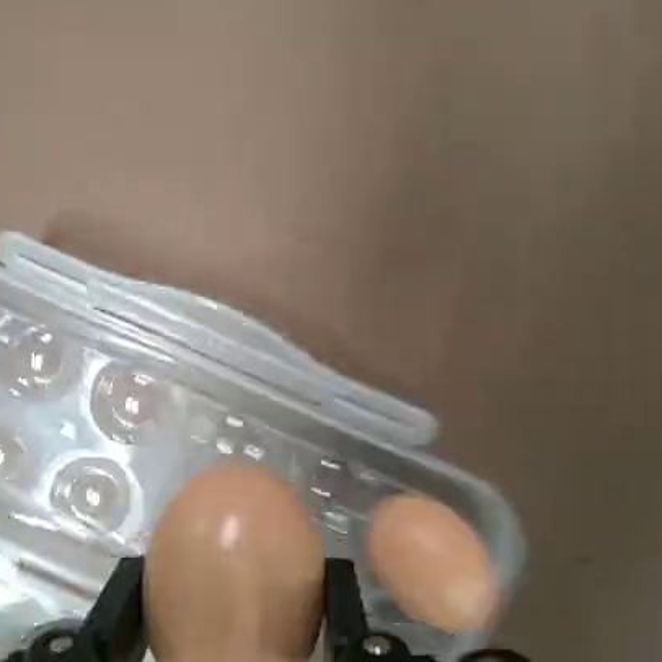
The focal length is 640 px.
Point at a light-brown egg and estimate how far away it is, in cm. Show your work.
Position in the image: (429, 558)
Endpoints: (386, 499), (479, 625)
Apparent size = sqrt((479 - 386)^2 + (625 - 499)^2) = 157 px
True size ≈ 6.2 cm
Distance from the camera = focal length * true size / apparent size = 640 * 6.2 / 157 = 25.3 cm
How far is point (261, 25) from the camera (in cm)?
27.7
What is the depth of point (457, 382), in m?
0.283
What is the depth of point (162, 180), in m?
0.281
